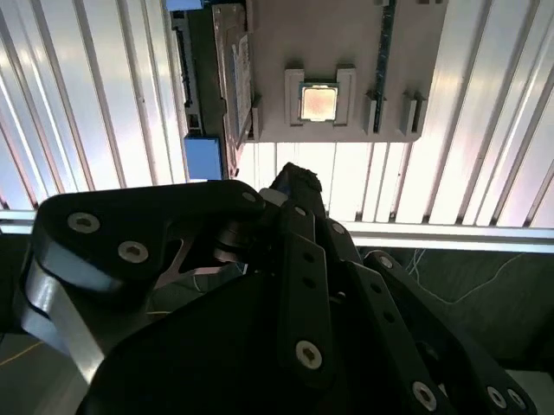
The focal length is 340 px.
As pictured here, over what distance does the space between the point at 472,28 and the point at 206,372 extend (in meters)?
0.36

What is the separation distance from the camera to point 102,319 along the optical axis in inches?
2.76

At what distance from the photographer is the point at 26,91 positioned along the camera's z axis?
35.0 centimetres

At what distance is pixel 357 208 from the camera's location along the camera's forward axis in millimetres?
408

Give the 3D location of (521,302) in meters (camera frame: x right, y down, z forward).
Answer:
(1.152, 0.457, 1.589)

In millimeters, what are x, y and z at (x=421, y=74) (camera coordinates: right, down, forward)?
(136, -121, 317)

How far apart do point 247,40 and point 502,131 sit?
272 millimetres

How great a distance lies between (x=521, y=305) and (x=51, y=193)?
192.1 cm

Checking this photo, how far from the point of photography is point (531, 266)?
1.50 metres

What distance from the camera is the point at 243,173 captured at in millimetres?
387

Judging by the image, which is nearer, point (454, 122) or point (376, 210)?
point (454, 122)

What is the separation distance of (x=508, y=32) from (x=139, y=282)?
370 mm

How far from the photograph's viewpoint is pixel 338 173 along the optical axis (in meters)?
0.38

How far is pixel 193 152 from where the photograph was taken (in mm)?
203

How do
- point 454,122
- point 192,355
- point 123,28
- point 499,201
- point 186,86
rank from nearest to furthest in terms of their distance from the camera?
point 192,355 < point 186,86 < point 123,28 < point 454,122 < point 499,201

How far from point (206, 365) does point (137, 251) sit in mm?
29

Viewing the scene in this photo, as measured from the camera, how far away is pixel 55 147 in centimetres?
38.2

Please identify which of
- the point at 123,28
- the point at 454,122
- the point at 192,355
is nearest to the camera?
the point at 192,355

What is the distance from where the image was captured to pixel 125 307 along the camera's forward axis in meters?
0.07

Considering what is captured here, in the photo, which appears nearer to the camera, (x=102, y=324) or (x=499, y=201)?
(x=102, y=324)

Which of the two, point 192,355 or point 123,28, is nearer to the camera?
point 192,355

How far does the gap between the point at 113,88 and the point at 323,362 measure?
36.0 centimetres

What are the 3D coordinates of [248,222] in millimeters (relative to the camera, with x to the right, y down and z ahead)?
(-9, 6, 112)
